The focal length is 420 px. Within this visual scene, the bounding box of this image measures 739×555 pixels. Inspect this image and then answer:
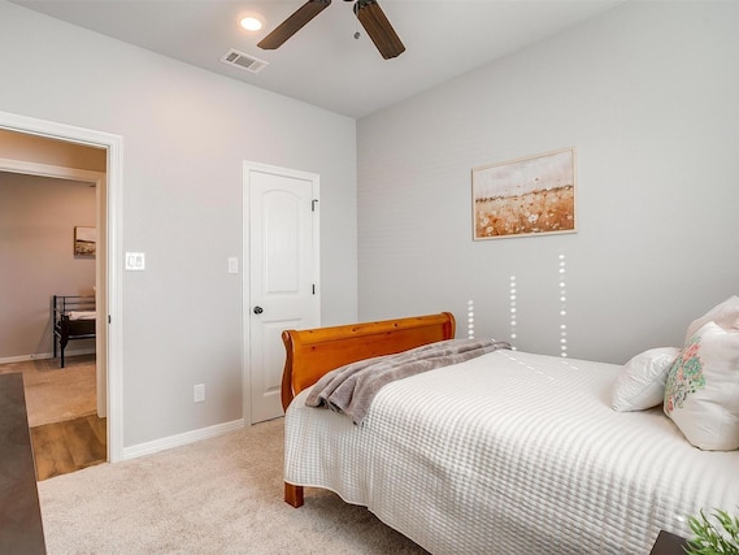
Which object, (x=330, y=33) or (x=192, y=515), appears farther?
(x=330, y=33)

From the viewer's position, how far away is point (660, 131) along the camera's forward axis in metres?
2.24

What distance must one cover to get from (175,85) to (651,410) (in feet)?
10.8

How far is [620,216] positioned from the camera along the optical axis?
93.9 inches

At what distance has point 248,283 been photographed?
3269 millimetres

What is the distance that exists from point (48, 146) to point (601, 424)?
4101 mm

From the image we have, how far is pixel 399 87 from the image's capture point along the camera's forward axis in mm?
3373

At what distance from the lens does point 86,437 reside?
3062 millimetres

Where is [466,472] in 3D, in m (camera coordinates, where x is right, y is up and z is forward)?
(0.33, -0.65, 1.41)

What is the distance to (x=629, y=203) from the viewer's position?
2.35m

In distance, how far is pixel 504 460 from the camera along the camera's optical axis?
132 cm

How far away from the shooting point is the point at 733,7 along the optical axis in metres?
2.02

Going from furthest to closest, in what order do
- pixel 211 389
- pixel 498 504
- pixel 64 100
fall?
pixel 211 389, pixel 64 100, pixel 498 504

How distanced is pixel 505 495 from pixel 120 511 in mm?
1882

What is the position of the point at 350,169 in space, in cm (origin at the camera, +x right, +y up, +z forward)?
(-19, 103, 400)

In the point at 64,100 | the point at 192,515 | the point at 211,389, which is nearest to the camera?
the point at 192,515

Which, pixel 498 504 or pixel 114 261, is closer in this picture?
pixel 498 504

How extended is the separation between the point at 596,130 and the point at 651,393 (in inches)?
64.8

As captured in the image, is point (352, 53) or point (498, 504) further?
point (352, 53)

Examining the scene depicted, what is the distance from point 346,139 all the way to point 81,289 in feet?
16.2

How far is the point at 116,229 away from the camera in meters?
2.65

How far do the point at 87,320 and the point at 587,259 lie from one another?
5.92 meters

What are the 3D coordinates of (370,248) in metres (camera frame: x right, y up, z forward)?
(0.01, 0.27, 3.90)
